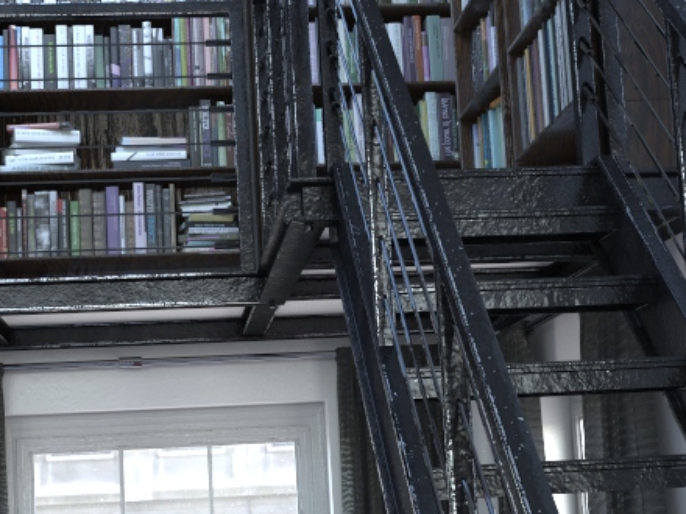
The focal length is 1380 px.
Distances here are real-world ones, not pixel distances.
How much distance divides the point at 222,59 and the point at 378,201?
2564 millimetres

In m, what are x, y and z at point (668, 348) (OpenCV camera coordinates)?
(0.61, 0.17, 2.59)

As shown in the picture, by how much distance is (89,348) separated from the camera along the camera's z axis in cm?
487

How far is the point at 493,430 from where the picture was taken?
60.3 inches

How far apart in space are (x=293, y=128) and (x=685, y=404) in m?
1.03

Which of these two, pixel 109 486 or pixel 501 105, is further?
pixel 109 486

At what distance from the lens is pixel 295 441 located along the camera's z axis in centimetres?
502

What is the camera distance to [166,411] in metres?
4.99

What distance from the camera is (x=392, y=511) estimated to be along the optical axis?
227 centimetres

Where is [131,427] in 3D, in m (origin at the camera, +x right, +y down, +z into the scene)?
(-0.76, 0.62, 4.96)

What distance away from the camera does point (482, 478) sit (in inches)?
65.5

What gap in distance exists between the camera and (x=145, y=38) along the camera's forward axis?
15.8 ft

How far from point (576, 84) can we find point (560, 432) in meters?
1.89

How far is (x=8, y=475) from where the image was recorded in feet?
16.0

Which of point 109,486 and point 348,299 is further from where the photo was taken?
point 109,486

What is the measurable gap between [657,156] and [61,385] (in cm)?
251

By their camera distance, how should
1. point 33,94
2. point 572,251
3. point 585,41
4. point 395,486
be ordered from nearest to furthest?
1. point 395,486
2. point 585,41
3. point 572,251
4. point 33,94

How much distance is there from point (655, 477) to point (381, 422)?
1.60 feet

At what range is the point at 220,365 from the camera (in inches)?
193

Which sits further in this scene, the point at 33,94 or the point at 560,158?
the point at 33,94

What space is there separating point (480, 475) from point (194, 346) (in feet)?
10.9

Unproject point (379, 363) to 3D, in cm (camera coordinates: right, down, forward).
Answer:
(6, 18, 232)

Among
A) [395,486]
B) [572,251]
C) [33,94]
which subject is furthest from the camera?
[33,94]
